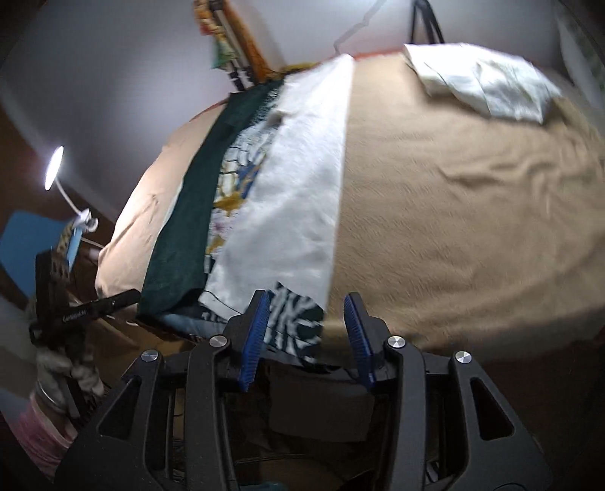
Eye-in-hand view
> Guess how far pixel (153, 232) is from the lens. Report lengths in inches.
12.8 in.
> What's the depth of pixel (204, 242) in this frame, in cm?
25.0 cm.
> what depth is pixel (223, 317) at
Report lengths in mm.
189 mm.
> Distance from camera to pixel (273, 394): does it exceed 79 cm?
Nope.
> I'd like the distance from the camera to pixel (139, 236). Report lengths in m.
0.344 m.
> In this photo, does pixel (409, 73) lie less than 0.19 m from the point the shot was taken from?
Nope.
